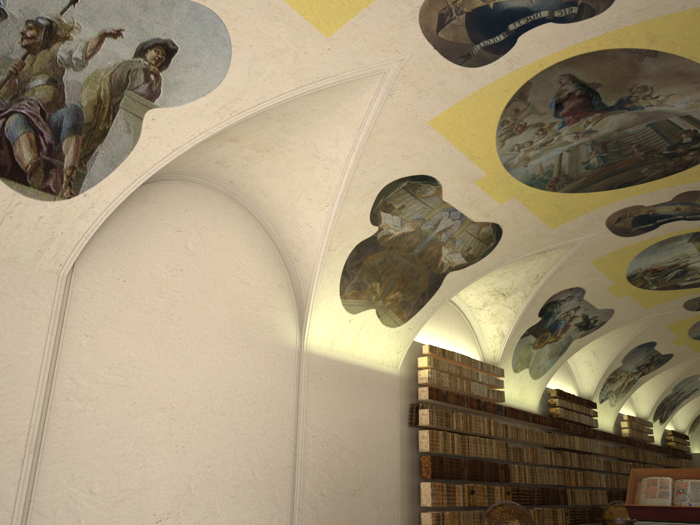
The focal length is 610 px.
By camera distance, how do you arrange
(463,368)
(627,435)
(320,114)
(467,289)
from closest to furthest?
(320,114) → (463,368) → (467,289) → (627,435)

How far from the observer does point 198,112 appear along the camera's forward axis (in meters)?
8.27

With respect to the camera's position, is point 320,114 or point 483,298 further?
point 483,298

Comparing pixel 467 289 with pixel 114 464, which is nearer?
pixel 114 464

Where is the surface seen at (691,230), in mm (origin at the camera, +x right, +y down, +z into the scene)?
(8068, -1037, 14320)

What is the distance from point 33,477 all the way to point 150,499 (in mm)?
1707

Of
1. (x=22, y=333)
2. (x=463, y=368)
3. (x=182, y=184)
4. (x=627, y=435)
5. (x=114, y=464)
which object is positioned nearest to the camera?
(x=22, y=333)

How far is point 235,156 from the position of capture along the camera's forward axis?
32.7ft

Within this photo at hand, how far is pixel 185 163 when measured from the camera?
9.65 m

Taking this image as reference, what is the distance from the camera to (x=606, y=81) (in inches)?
362

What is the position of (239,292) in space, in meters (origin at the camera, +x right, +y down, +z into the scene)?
(-1.93, 0.32, 10.61)

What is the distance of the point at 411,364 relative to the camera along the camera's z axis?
14.5 metres

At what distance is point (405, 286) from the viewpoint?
1304 centimetres

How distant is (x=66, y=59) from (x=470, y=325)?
42.1 ft

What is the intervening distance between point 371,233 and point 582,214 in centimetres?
505

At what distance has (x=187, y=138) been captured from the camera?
8459mm

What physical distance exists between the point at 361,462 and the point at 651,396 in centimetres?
2145

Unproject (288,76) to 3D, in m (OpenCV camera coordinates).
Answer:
(-0.84, -2.74, 8.37)

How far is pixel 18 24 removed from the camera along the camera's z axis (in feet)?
21.8

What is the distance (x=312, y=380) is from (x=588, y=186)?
6.75 meters

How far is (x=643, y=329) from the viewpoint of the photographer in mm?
21009

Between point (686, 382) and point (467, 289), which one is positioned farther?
point (686, 382)

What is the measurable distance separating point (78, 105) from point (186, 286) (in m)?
3.29
